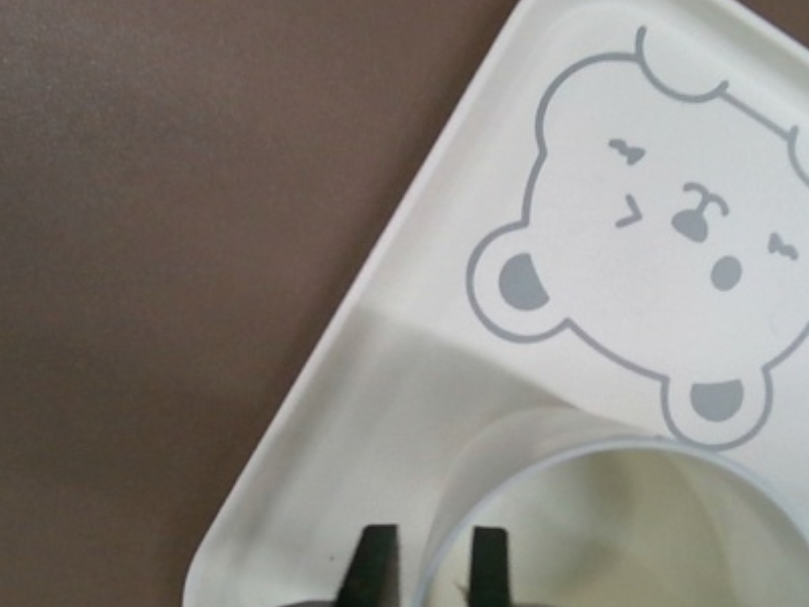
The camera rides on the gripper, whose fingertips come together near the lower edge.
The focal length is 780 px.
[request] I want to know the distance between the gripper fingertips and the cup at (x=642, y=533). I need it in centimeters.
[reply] about 6.7 centimeters
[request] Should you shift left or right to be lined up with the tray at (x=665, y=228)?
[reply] right
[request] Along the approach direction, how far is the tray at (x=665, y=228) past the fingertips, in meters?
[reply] about 0.055 meters
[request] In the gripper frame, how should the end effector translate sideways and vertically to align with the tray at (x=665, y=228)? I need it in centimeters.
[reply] 6.0 centimeters to the right, then 7.9 centimeters up
